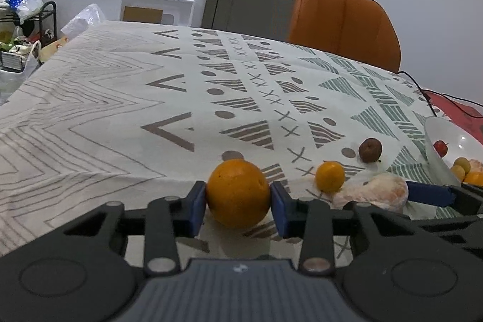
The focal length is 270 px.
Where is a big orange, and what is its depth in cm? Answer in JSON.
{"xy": [237, 186], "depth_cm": 13.0}
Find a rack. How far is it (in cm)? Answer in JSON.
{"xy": [45, 13], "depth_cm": 120.2}
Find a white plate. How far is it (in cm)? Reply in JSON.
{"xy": [462, 144], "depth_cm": 30.5}
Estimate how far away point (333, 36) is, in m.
0.77
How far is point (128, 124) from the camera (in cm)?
20.5
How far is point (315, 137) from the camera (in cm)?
25.5
